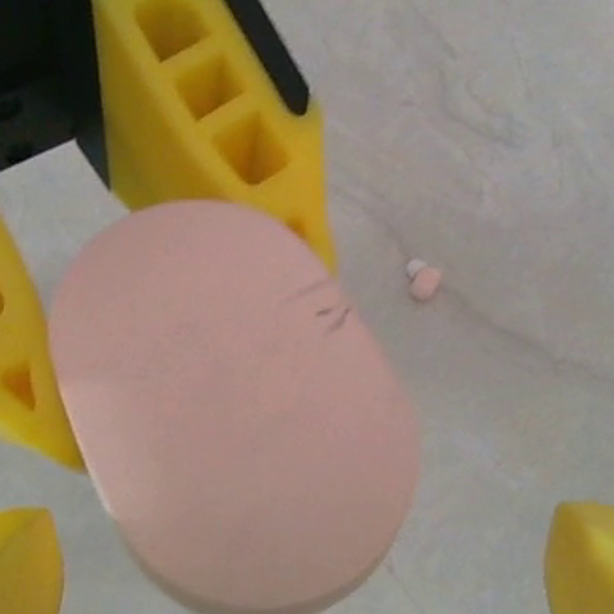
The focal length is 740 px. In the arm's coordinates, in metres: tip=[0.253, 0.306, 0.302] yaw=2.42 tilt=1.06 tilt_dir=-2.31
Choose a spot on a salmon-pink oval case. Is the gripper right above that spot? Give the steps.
Salmon-pink oval case: pixel (236, 403)
Going straight down, the gripper lands at: (300, 545)
Error right in the picture ~ -0.008 m
Error up in the picture ~ 0.013 m
Picture right, in the arm's axes = (cos(yaw), sin(yaw)) = (cos(2.42), sin(2.42)) = (-0.751, 0.661)
Picture up, in the arm's axes = (-sin(yaw), cos(yaw)) = (-0.661, -0.751)
Move = error right * picture right + error up * picture up = -0.008 * (-0.751, 0.661) + 0.013 * (-0.661, -0.751) = (-0.003, -0.015) m
Goal = tip + move = (0.253, 0.306) + (-0.003, -0.015) = (0.250, 0.291) m
Length of the move = sqrt((-0.003)**2 + (-0.015)**2) = 0.015 m
Lined up (within 0.02 m)? 0.015 < 0.02, so yes
